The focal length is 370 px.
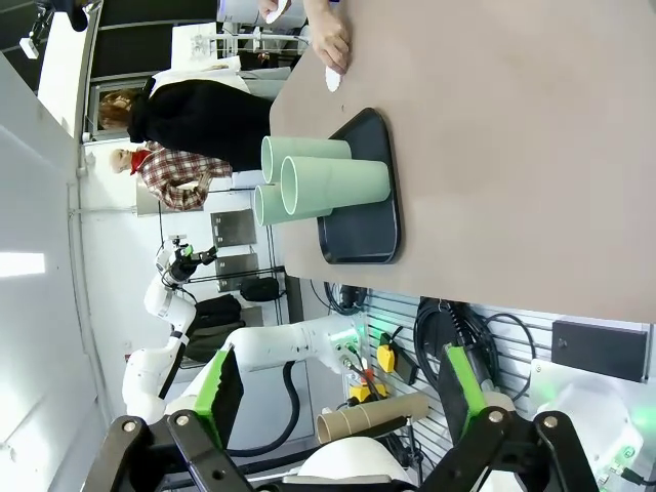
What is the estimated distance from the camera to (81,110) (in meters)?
3.471

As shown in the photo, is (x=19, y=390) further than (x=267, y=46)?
No

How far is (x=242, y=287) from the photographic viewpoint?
13.537ft

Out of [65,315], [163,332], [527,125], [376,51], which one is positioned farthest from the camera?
[163,332]

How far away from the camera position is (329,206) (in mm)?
550

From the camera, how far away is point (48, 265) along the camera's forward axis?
9.120 ft

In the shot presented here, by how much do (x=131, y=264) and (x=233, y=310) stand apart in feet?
4.381

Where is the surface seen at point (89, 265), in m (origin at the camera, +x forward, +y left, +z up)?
(3.727, 2.786, -0.100)

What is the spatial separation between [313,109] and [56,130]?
3565mm

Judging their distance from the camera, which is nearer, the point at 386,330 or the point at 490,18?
the point at 490,18

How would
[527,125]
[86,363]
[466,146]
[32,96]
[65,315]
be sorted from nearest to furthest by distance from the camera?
[527,125] < [466,146] < [32,96] < [65,315] < [86,363]

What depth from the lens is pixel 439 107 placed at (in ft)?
1.447

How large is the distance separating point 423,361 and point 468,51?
61.9 cm

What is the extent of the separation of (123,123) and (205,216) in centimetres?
240.2

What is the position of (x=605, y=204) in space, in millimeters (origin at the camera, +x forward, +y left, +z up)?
(253, -237, 45)

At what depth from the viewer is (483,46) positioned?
1.139 feet

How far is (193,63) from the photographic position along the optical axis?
2.758 m

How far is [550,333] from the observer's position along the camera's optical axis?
18.47 inches

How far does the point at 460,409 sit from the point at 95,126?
4.759 metres

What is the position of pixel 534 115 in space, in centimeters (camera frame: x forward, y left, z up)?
(30.8, -20.3, 14.0)

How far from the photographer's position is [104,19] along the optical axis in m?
3.348

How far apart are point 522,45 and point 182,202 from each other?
236.6cm

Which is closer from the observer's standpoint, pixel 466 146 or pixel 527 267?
pixel 527 267
